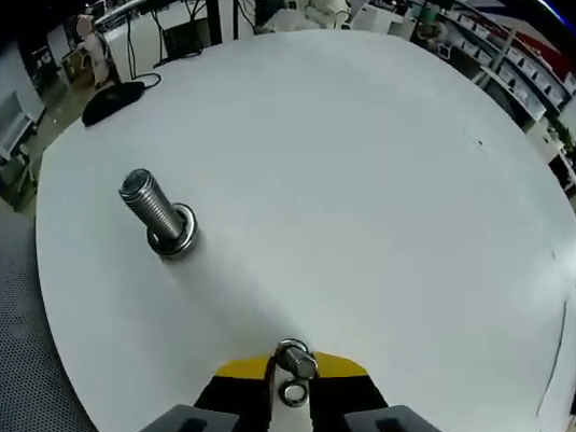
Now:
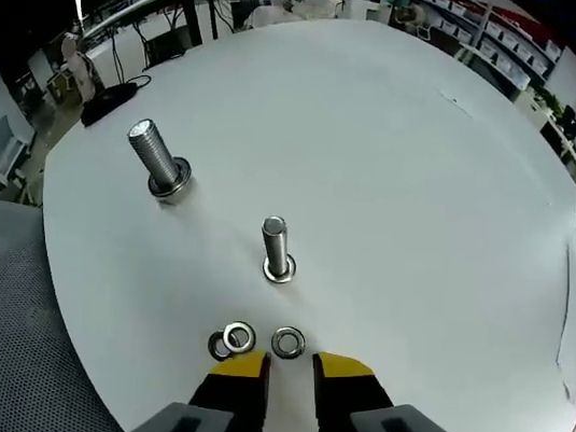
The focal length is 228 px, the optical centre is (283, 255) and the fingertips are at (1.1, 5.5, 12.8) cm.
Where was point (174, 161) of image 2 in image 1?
[177, 209]
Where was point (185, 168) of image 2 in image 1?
[190, 220]
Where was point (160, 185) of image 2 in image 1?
[162, 240]
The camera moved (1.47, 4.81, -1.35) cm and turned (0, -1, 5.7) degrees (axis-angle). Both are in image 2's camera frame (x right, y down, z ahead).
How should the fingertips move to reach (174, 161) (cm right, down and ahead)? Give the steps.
Match in image 1: (177, 209)
Lens distortion: too large to triangulate
Estimated depth ≈ 15.3 cm
Right of the camera ≈ -8.5 cm
Down from the camera ≈ -7.4 cm
Offset = (right, down, depth) - fingertips = (-8.5, -7.4, 15.3) - (1.1, 5.5, 12.8) = (-9.6, -12.9, 2.5) cm
Between the fingers? no
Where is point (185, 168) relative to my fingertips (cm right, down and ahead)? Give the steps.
Match in image 1: (190, 220)
Lens distortion: too large to triangulate
Estimated depth ≈ 15.0 cm
Right of the camera ≈ -7.3 cm
Down from the camera ≈ -6.5 cm
Offset = (right, down, depth) - fingertips = (-7.3, -6.5, 15.0) - (1.1, 5.5, 12.8) = (-8.4, -12.0, 2.2) cm
Between the fingers? no
